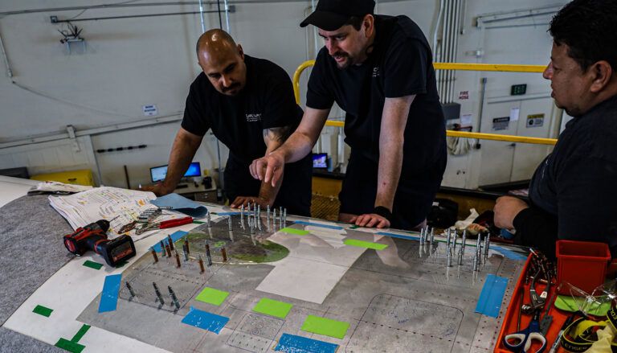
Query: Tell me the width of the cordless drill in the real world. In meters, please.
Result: Looks like 0.10 metres.
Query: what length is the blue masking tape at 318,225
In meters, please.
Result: About 0.14 metres, I think.
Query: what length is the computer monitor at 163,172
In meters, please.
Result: 0.48 metres, roughly.
